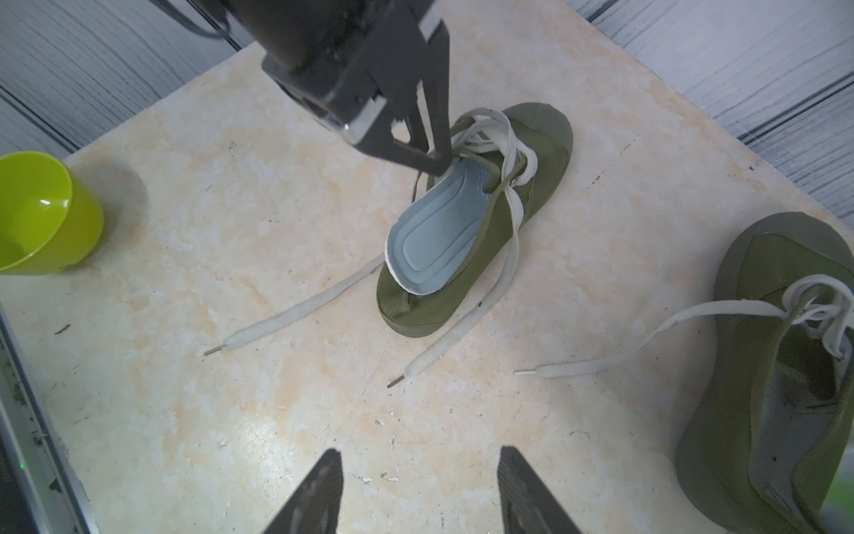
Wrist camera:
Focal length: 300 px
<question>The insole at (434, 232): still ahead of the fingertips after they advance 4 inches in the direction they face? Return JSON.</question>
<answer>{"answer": true}</answer>
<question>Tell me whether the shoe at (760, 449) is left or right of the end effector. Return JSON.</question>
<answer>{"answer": "right"}</answer>
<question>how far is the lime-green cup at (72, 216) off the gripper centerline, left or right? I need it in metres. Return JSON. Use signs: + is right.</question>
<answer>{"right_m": -0.328}</answer>
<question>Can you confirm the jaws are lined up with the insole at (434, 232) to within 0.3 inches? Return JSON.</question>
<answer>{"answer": false}</answer>
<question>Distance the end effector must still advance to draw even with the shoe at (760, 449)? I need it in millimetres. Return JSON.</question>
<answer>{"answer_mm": 85}</answer>
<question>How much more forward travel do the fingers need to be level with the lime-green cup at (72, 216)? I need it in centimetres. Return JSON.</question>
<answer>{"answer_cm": 20.9}</answer>
